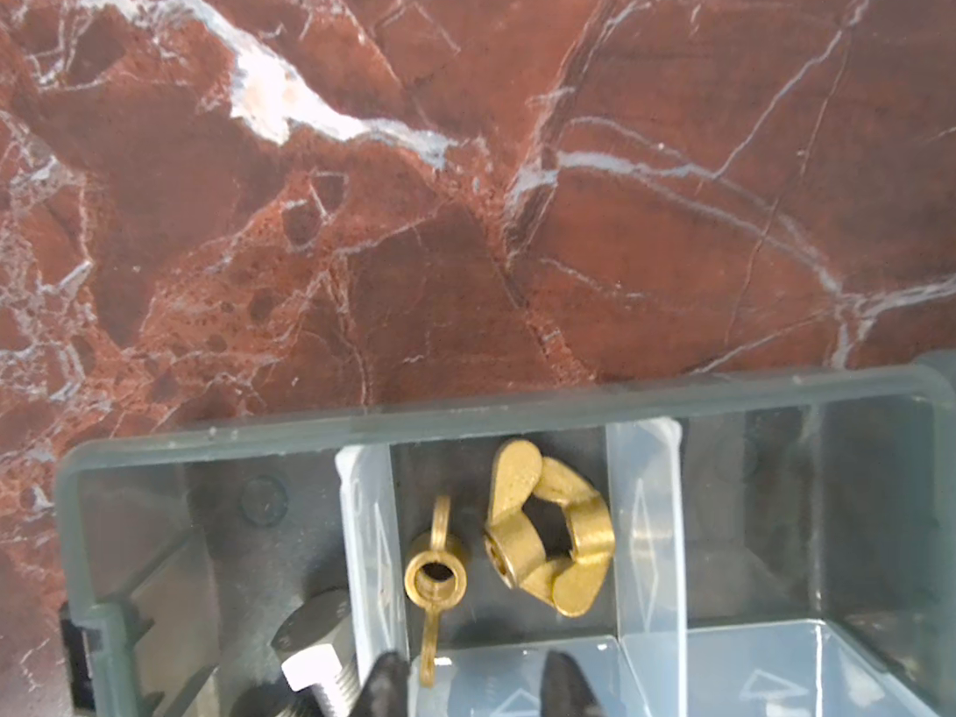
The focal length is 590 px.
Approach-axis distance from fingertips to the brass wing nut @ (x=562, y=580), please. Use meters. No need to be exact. Looks like 0.06 meters.
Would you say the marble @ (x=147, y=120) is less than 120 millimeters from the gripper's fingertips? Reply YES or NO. NO
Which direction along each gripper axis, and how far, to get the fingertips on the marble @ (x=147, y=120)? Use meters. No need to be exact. In the gripper frame, the offset from the fingertips to the marble @ (x=147, y=120) is 0.09 meters to the left, 0.06 meters up and 0.11 meters forward.
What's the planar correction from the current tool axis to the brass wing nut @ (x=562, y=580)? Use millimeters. Move the gripper 24 millimeters to the right and 43 millimeters down.
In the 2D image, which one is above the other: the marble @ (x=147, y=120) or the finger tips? In the 2D image, the marble @ (x=147, y=120) is above the finger tips.
